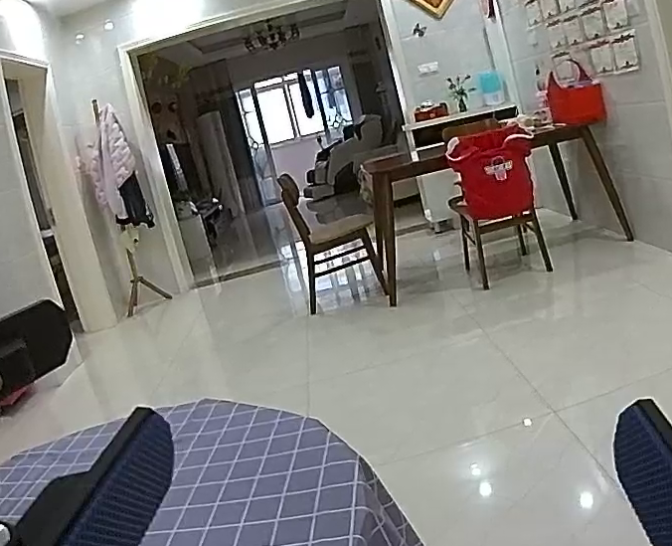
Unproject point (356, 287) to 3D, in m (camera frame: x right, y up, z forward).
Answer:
(0.122, -0.089, 3.702)

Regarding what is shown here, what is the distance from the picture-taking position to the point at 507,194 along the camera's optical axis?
9.619ft

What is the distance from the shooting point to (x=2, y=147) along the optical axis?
3276 millimetres

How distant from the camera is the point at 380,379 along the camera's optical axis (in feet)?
7.772

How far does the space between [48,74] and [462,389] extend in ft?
12.456

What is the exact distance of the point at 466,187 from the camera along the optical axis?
9.635 ft

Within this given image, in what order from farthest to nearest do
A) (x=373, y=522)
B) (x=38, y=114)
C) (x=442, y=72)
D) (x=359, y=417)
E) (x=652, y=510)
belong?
(x=442, y=72), (x=38, y=114), (x=359, y=417), (x=373, y=522), (x=652, y=510)

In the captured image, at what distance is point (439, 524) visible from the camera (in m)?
1.407

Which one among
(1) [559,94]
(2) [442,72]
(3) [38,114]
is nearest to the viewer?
(1) [559,94]

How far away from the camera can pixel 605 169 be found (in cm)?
310.5

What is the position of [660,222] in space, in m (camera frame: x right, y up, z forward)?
(1.628, 0.246, 2.787)

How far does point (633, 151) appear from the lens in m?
2.863

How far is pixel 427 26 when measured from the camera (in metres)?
4.551

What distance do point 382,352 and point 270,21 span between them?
3583mm

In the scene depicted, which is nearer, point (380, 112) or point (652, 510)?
point (652, 510)

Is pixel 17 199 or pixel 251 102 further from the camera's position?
pixel 251 102

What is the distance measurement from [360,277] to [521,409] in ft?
7.121

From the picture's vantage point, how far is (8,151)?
333.8 cm

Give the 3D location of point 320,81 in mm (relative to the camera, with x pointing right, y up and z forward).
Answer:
(-151, 1661, 5170)

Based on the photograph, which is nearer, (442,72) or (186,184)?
(442,72)

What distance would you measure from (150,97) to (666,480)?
5444 millimetres

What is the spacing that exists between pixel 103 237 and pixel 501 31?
3413 millimetres

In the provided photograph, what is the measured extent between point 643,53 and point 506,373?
66.01 inches
